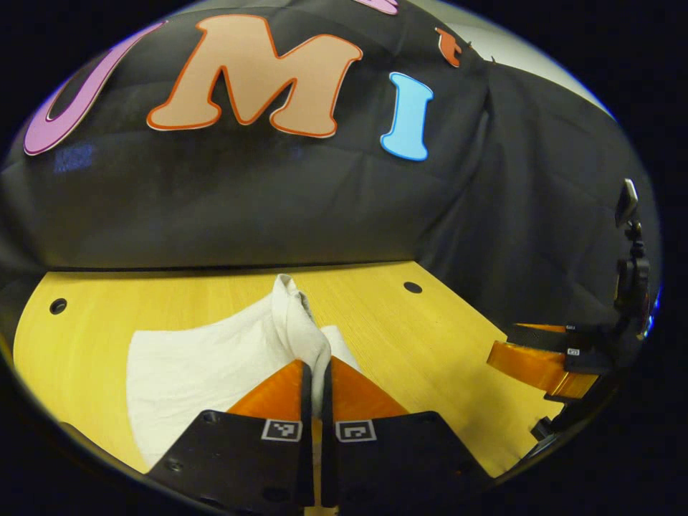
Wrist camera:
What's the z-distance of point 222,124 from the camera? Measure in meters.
Roughly 0.249m.
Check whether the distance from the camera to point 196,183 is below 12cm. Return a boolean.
false
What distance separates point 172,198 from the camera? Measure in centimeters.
Somewhere near 27.7cm.
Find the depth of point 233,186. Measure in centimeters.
Estimated at 32.3cm.
